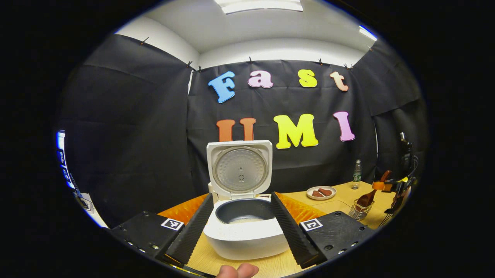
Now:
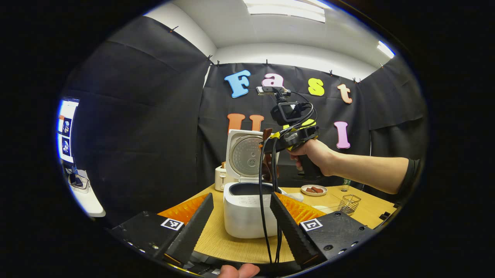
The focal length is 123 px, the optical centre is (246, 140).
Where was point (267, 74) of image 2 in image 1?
[253, 72]
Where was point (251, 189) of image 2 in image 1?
[244, 205]
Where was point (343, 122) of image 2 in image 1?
[343, 112]
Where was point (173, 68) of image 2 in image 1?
[151, 82]
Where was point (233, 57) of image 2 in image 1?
[216, 60]
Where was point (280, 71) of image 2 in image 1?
[266, 67]
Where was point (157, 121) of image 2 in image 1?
[143, 139]
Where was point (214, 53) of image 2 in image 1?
[197, 59]
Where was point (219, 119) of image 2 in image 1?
[208, 128]
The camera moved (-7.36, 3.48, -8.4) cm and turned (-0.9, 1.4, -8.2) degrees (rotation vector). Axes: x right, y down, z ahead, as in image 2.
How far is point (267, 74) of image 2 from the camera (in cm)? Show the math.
In image 1: (253, 72)
Lens distortion: too large to triangulate
Depth by eye ≈ 103.9 cm
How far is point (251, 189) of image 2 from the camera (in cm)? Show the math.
In image 1: (244, 205)
Lens distortion: too large to triangulate
Depth by eye ≈ 50.2 cm
